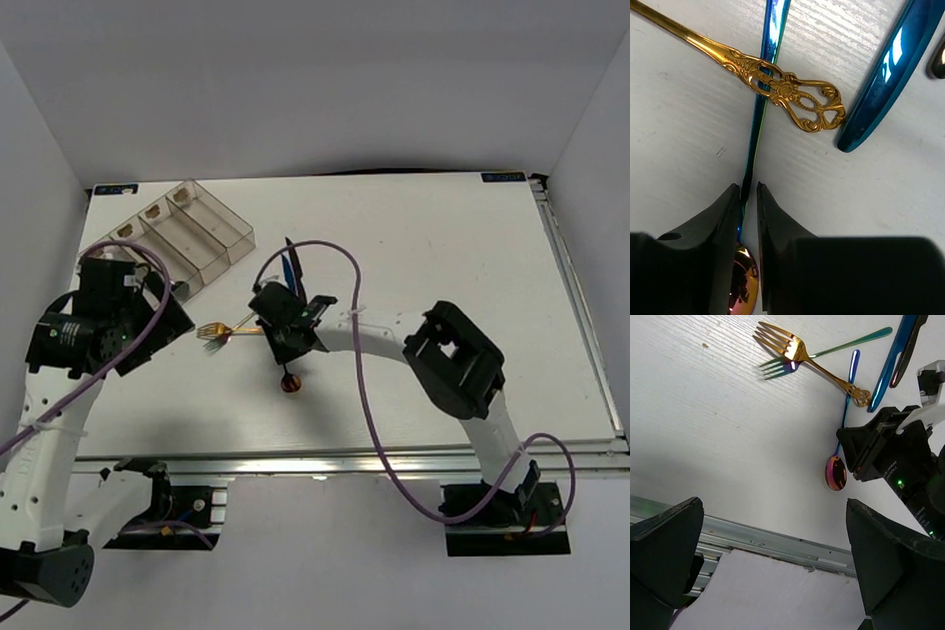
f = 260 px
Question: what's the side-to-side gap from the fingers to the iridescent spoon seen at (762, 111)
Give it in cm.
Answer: right 0.8

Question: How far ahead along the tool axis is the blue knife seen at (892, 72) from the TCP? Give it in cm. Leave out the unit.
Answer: 2.0

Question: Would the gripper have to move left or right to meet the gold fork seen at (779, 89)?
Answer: right

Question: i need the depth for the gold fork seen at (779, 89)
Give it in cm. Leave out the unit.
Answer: 12.0

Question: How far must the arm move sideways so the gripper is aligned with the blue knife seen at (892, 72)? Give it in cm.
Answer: right 6.5

